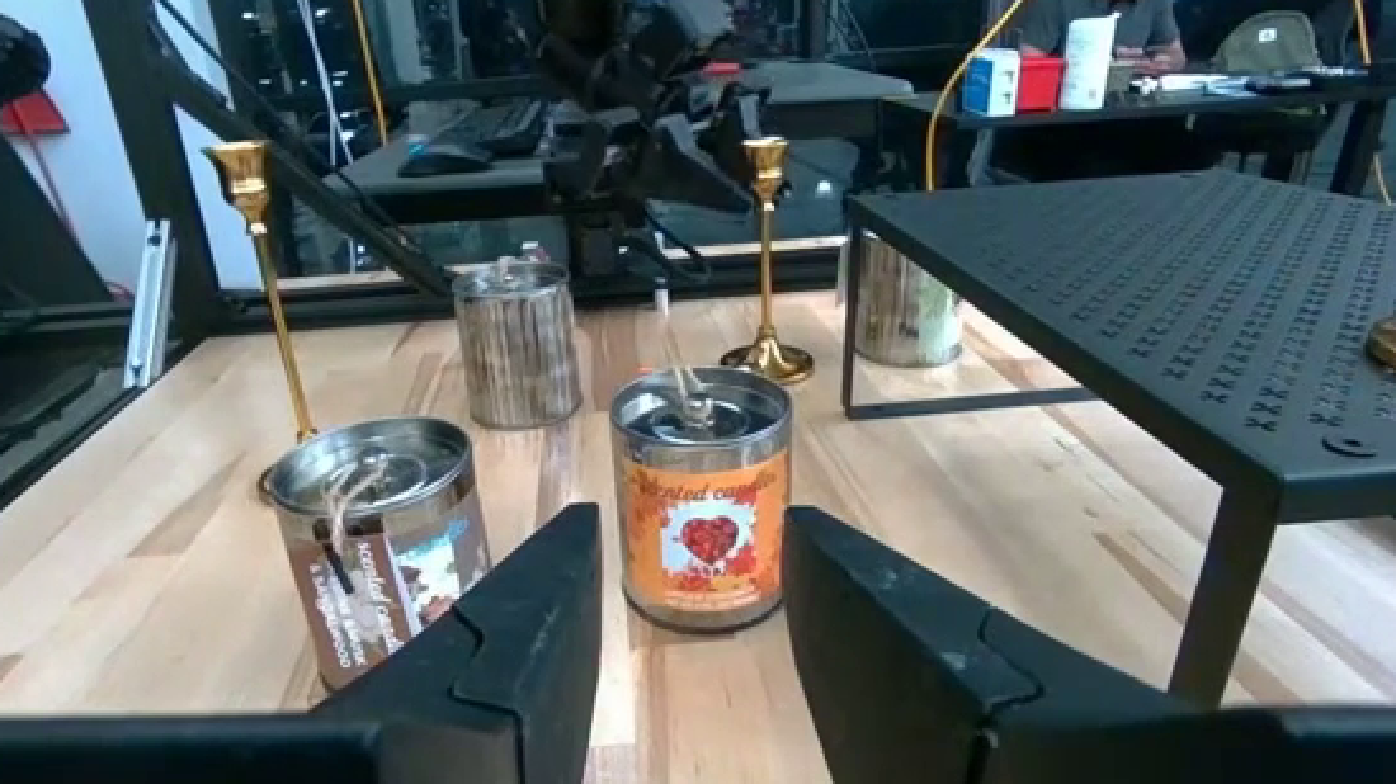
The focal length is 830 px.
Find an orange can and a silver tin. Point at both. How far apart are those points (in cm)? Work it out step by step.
Orange can: pixel (704, 442), depth ≈ 31.4 cm
Silver tin: pixel (513, 295), depth ≈ 51.3 cm
Gap in the image plane ≈ 12.8 cm
Depth gap = 51.3 - 31.4 = 19.9 cm
Distance = √(gap in the image plane² + depth gap²) = √(12.8² + 19.9²) = 23.7 cm
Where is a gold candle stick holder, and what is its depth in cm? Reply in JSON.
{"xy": [237, 156], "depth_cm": 40.6}
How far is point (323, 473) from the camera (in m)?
0.314
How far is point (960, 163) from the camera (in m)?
2.572
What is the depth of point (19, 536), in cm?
46.7
